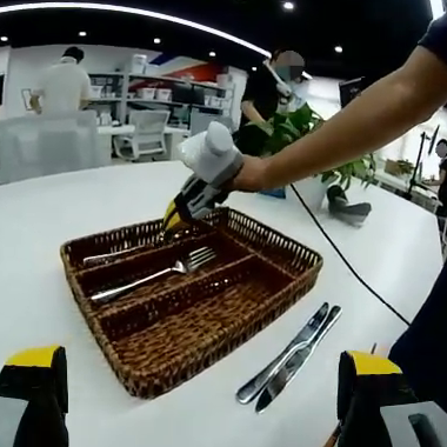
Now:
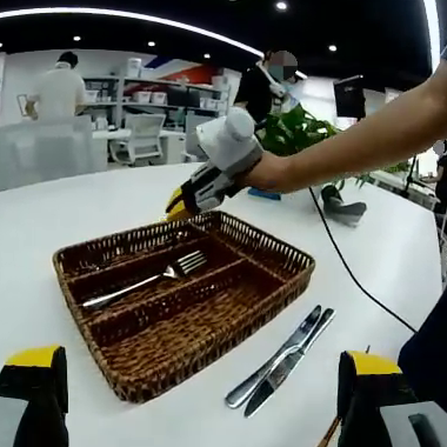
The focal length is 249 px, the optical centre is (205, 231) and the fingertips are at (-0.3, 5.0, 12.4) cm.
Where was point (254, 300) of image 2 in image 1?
[264, 296]
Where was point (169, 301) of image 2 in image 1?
[180, 296]
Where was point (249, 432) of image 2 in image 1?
[259, 428]
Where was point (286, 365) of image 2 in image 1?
[295, 362]
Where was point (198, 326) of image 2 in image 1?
[207, 321]
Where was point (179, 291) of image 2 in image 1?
[189, 285]
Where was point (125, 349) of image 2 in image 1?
[134, 344]
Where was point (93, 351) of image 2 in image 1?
[103, 344]
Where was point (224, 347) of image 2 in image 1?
[234, 342]
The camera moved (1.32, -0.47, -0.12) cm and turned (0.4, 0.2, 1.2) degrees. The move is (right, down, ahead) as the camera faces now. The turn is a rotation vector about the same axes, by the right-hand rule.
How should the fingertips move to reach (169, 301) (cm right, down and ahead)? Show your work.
Same point in image 1: (180, 296)
Lens distortion: small
Without the rotation = (180, 296) rotated by (-0.4, -0.2, -1.2) degrees = (180, 298)
Shift in x = 180 − 169 = 11 px
Pixels from centre = 180 − 205 = -25 px
Depth = (focal length × move right − pixels from centre × move ahead) ÷ shift = (249 × 1.32 − (-25) × (-0.12)) ÷ 11 = (328.68 − 3) ÷ 11 = 325.68 ÷ 11 = 29.6 cm
Right of the camera ≈ -4.4 cm
Down from the camera ≈ 8.7 cm
Offset = (right, down, depth) − fingertips = (-4.4, 8.7, 29.6) − (-0.3, 5.0, 12.4) = (-4.1, 3.7, 17.2) cm
Would the fingertips close on that exact spot? no
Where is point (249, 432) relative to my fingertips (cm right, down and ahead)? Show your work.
Same point in image 1: (259, 428)
Lens distortion: too large to triangulate
Estimated depth ≈ 17.6 cm
Right of the camera ≈ 4.2 cm
Down from the camera ≈ 19.1 cm
Offset = (right, down, depth) − fingertips = (4.2, 19.1, 17.6) − (-0.3, 5.0, 12.4) = (4.5, 14.1, 5.2) cm
Would the fingertips close on that exact spot? no
